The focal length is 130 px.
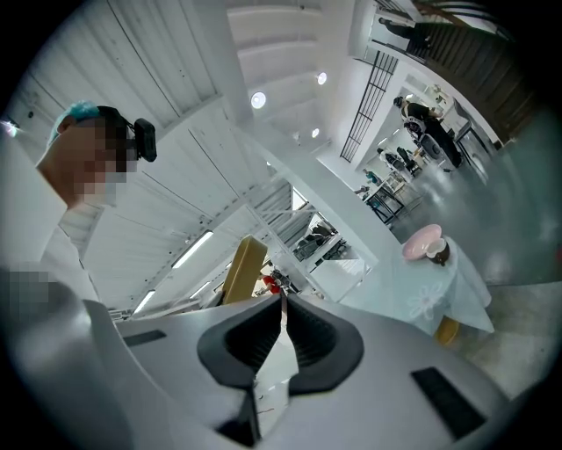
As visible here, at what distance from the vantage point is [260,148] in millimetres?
1218

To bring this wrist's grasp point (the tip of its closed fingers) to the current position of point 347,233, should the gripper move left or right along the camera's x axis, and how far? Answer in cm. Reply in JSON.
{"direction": "right", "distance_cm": 50.9}

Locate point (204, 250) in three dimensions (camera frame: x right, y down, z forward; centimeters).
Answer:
(-218.6, 68.6, 333.9)

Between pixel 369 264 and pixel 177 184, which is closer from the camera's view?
pixel 369 264

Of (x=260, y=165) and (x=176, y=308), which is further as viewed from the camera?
(x=176, y=308)

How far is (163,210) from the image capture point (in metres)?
1.606

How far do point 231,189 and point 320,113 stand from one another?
172.88 inches

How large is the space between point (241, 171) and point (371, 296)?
2.467 meters

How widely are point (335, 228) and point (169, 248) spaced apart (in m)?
3.052

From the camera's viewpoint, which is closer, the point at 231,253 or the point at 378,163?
the point at 231,253

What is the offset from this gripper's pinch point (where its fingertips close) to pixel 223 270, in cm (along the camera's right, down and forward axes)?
(-218.7, 157.4, 442.4)

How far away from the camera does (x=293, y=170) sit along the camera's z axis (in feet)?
3.418

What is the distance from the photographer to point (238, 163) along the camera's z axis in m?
2.058

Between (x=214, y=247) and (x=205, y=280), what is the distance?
178.0 centimetres

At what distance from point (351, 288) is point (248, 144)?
188.3 cm

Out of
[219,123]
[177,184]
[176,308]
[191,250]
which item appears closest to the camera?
[219,123]

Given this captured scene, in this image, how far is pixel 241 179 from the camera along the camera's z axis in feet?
7.907

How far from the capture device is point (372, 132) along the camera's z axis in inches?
168.16

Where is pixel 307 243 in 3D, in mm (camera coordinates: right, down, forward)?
(339, 241, 1778)

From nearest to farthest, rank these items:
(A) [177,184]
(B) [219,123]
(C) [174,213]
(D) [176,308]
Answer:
(B) [219,123], (A) [177,184], (C) [174,213], (D) [176,308]

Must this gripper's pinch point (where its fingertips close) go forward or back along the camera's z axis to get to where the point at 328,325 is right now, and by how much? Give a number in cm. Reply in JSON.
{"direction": "back", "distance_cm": 4.8}

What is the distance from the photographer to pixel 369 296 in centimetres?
59.2

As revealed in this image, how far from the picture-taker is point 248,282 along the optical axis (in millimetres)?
252

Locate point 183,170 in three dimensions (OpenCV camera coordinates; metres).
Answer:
(-1.308, -0.744, 1.440)

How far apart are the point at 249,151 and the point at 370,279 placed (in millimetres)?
2323

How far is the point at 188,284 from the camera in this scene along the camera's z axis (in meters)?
4.008

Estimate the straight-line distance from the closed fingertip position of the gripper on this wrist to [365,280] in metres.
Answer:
0.912
